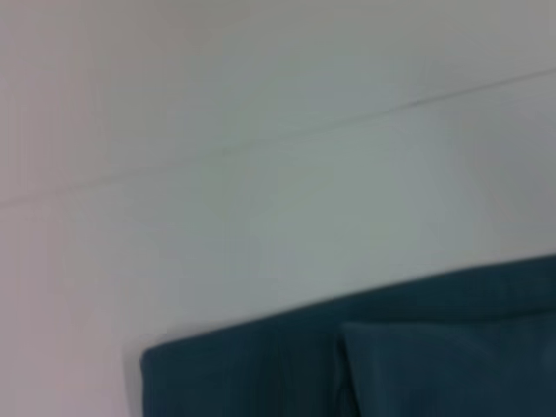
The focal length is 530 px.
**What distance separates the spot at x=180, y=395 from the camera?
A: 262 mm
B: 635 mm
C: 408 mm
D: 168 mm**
A

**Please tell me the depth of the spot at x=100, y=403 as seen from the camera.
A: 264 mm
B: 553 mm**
A

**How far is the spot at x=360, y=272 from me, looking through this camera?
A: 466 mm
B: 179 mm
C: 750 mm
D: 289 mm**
D

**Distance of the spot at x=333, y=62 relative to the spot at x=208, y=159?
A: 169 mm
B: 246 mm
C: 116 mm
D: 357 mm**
C

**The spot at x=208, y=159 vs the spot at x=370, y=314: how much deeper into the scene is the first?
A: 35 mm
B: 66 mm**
B

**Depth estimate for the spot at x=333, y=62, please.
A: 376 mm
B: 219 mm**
A

